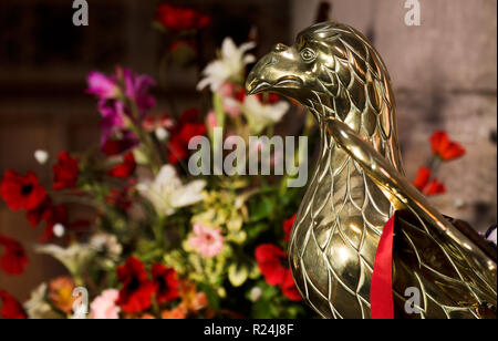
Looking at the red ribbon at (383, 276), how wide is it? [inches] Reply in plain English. To grasp the red ribbon at (383, 276), the gripper must open about 0.9 in.
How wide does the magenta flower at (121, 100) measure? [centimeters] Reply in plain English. Width-wise, the magenta flower at (121, 100) comes in at 11.8 cm.
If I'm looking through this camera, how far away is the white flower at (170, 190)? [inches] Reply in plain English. From the lens, the white flower at (170, 190) is about 50.1 in away.
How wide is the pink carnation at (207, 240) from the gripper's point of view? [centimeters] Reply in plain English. A grasp on the pink carnation at (207, 240) requires a jaw opening of about 5.3 cm.
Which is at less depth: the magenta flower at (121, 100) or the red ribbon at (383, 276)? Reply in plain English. For the magenta flower at (121, 100) versus the red ribbon at (383, 276), closer to the camera is the red ribbon.
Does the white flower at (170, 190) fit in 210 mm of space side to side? yes
